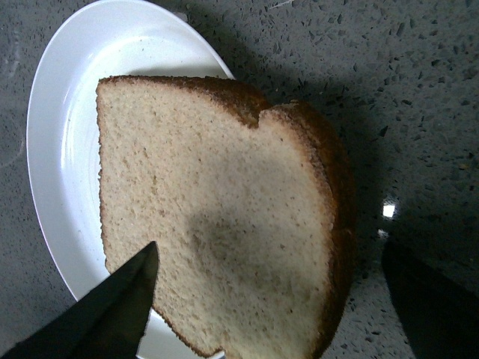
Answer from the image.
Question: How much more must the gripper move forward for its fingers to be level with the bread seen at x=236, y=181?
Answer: 0.6 cm

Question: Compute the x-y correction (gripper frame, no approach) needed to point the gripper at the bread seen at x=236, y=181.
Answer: 0.9 cm left, 2.3 cm up

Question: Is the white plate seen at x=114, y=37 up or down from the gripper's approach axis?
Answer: up

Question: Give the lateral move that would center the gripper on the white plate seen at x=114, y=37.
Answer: 7.1 cm left

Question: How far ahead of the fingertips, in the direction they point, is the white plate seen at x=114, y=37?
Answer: 8.7 cm

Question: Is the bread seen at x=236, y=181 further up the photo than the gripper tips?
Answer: yes

